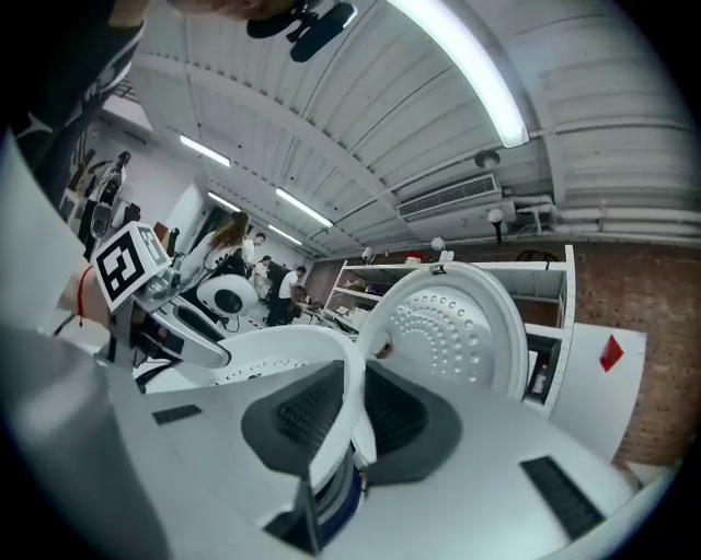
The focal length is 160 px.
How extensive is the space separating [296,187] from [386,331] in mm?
3448

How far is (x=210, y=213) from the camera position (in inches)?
172.47

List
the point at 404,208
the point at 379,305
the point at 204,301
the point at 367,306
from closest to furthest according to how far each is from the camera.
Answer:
the point at 379,305
the point at 204,301
the point at 404,208
the point at 367,306

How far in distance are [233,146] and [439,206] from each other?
11.649 feet

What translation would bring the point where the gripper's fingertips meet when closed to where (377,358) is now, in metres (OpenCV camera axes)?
(0.041, 0.067, 0.135)

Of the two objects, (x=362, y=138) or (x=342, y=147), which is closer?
(x=362, y=138)

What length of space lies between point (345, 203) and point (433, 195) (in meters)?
1.667

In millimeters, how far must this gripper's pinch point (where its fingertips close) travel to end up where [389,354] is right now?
146

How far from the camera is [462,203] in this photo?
1.466 meters

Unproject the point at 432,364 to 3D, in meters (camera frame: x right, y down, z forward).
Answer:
(0.085, 0.093, 0.162)

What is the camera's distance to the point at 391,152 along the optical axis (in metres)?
1.537

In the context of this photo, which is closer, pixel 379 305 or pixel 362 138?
pixel 379 305

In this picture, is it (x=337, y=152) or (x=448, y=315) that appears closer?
(x=448, y=315)

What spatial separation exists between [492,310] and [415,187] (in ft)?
7.361

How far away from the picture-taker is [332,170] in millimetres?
2136

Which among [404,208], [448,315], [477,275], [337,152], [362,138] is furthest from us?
[404,208]

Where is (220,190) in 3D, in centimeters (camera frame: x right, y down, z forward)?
(-418.1, -281.6, 392.0)

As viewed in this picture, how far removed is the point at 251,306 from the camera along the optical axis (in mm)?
934

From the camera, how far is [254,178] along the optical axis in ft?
9.794

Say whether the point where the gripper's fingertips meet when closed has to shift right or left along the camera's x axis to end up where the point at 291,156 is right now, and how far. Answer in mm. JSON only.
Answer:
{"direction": "left", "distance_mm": 962}

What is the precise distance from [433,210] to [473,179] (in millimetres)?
604

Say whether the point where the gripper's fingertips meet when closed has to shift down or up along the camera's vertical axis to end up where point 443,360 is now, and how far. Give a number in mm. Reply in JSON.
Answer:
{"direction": "down", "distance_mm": 31}

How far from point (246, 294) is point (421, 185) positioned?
2.149m

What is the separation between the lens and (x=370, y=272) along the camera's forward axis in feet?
8.366

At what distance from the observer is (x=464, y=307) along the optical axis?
6.33 inches

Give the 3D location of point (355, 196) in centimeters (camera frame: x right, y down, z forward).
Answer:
(0.5, -139.2, 253.1)

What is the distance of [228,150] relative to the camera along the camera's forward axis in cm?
221.0
